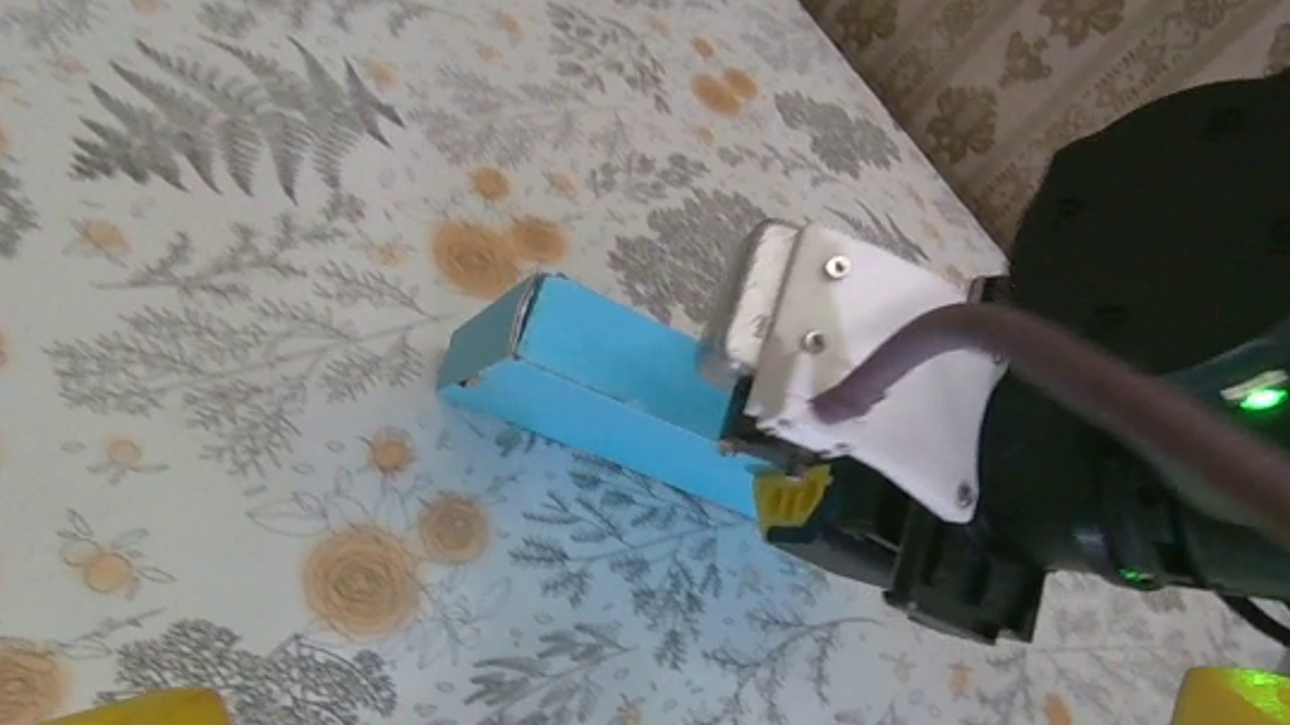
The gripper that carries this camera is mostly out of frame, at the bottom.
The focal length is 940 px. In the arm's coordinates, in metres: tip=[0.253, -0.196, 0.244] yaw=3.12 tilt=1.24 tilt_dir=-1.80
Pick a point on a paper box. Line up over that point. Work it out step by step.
Paper box: pixel (594, 381)
Going straight down, the gripper lands: below the image
Error right in the image ~ 0.049 m
Error up in the image ~ 0.181 m
Image right, in the arm's axes = (cos(yaw), sin(yaw)) = (cos(3.12), sin(3.12)) = (-1.000, 0.022)
Image up, in the arm's axes = (-sin(yaw), cos(yaw)) = (-0.022, -1.000)
Move = error right * image right + error up * image up = 0.049 * (-1.000, 0.022) + 0.181 * (-0.022, -1.000) = (-0.053, -0.180) m
New position = tip + move = (0.253, -0.196) + (-0.053, -0.180) = (0.200, -0.376) m
Distance to move = sqrt((-0.053)**2 + (-0.180)**2) = 0.188 m
Lined up to begin with (within 0.02 m)? 0.188 >= 0.02, so no
